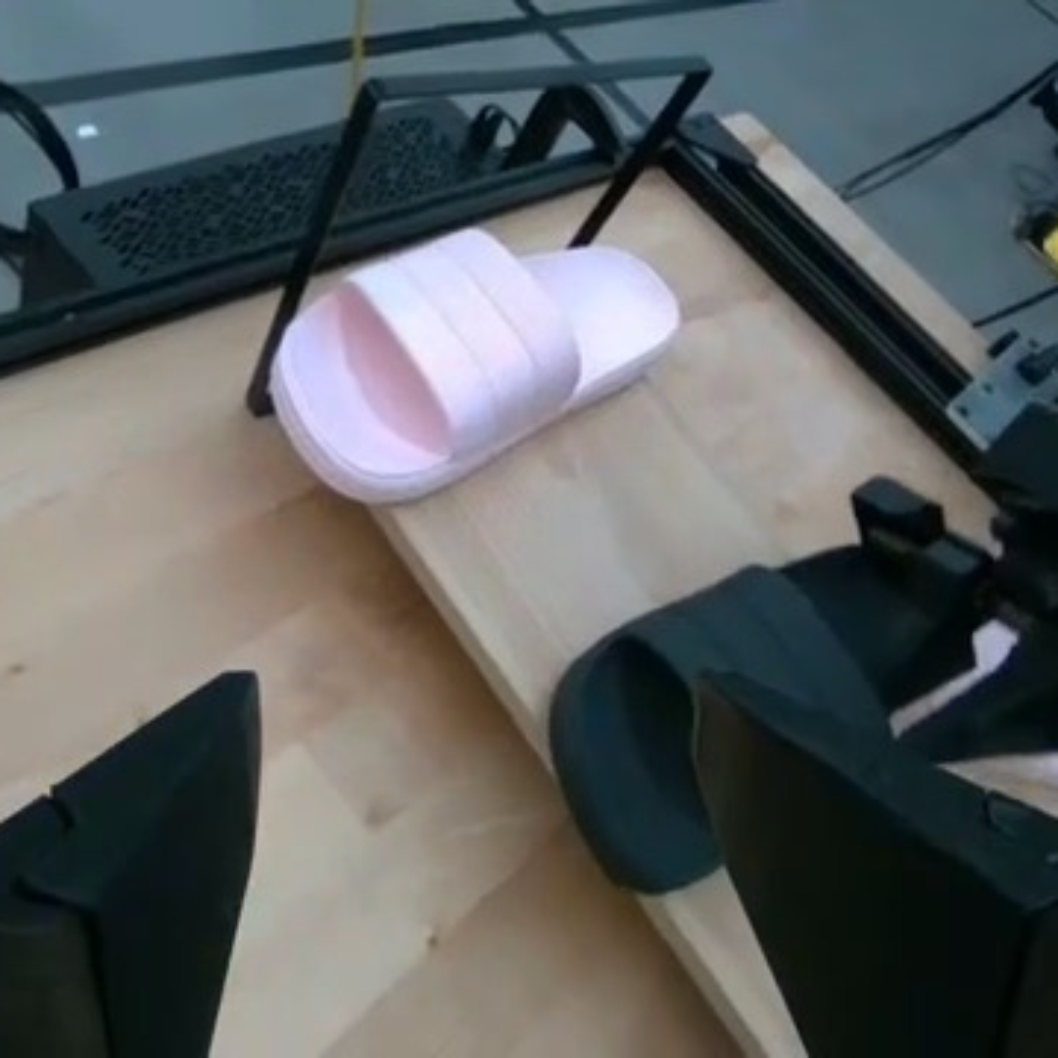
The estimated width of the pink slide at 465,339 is 9.5 cm.
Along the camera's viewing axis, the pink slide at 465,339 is 38.3 cm out.
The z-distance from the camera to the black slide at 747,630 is 37.2 cm.
